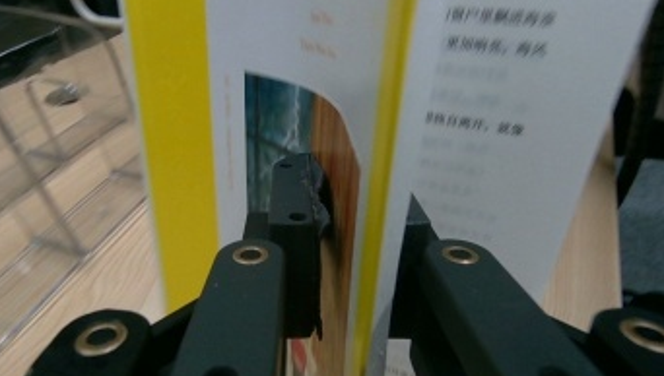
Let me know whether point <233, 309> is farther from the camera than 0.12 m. Nope
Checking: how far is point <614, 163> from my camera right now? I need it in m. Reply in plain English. In this image, the depth of point <614, 163> is roughly 0.341 m.
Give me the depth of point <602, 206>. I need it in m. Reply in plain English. Along the camera's viewing axis, point <602, 206> is 0.303 m out.
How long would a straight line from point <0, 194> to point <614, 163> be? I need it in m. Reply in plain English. Taking depth into account, point <0, 194> and point <614, 163> are 0.479 m apart.
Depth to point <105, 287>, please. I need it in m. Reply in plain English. In this image, the depth of point <105, 287> is roughly 0.247 m.
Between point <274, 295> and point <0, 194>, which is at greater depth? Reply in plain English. Depth comparison of point <274, 295> and point <0, 194>: the farther is point <0, 194>.
